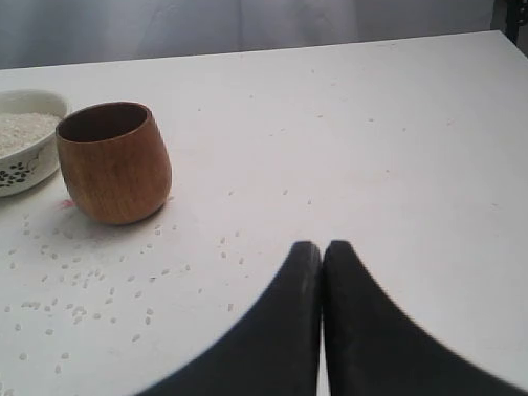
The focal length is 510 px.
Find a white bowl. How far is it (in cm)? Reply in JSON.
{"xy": [16, 138], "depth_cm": 43.1}
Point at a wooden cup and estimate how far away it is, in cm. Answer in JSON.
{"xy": [113, 162], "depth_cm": 34.6}
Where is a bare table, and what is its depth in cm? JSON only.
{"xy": [451, 176], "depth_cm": 43.6}
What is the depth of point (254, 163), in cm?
46.5
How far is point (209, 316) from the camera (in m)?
0.326
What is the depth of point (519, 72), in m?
0.590
